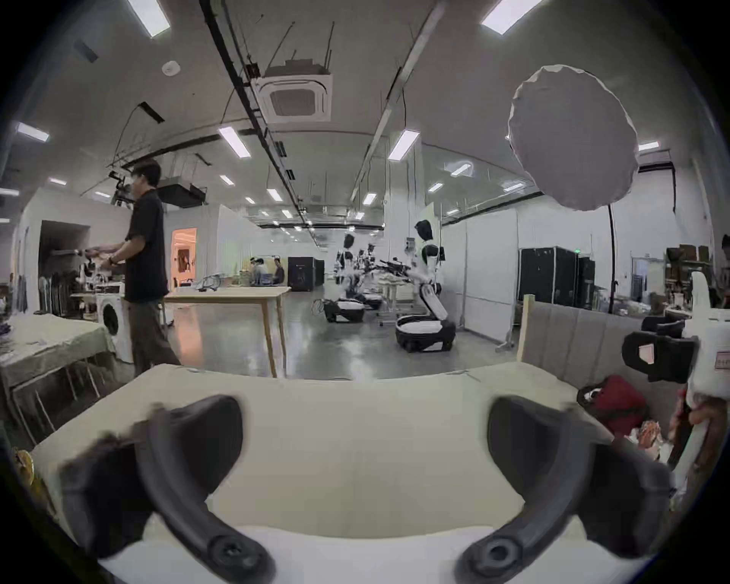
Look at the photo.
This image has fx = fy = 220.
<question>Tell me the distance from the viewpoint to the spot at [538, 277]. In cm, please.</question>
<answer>around 316.3 cm</answer>
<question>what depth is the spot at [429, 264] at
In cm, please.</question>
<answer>around 227.8 cm</answer>
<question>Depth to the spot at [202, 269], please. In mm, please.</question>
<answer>around 5416 mm</answer>
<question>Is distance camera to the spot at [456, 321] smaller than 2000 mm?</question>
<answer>nope</answer>
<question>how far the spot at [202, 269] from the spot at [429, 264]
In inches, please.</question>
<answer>around 257.4 in</answer>
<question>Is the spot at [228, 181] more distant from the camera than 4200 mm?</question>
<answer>yep</answer>
